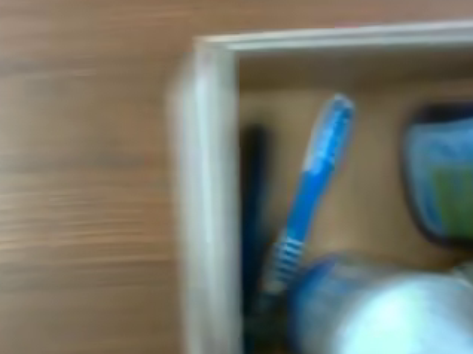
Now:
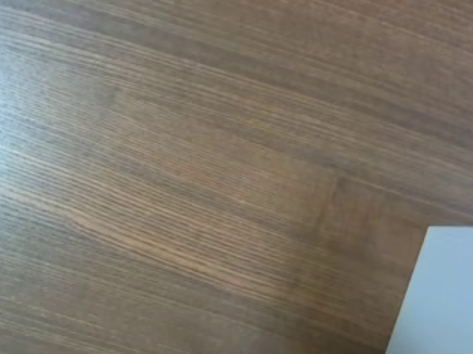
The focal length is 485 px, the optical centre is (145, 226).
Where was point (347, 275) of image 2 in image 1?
[99, 191]
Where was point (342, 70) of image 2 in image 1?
out of view
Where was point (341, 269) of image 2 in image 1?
[89, 187]
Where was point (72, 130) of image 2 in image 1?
out of view
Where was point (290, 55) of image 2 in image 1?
out of view
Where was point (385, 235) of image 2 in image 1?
[126, 126]
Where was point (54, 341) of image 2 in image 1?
out of view
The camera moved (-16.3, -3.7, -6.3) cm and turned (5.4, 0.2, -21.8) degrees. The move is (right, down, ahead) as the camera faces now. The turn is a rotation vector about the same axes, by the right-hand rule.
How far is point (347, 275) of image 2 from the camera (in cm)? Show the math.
Same point in image 1: (99, 191)
Lens distortion: small
With the camera's turn undone = (99, 191) rotated by (-5.4, -0.2, 21.8) degrees = (105, 221)
Disparity in x = 105 − 347 = -242 px
Pixels from centre = 105 − 145 = -40 px
Depth = (focal length × move right − pixels from centre × move ahead) ÷ disparity = (485 × (-16.3) − (-40) × (-6.3)) ÷ (-242) = (-7905.5 − 252) ÷ (-242) = -8157.5 ÷ (-242) = 33.7 cm
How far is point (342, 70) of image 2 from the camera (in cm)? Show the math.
Same point in image 1: out of view, so can't triangulate
Depth by eye ≈ 33.4 cm
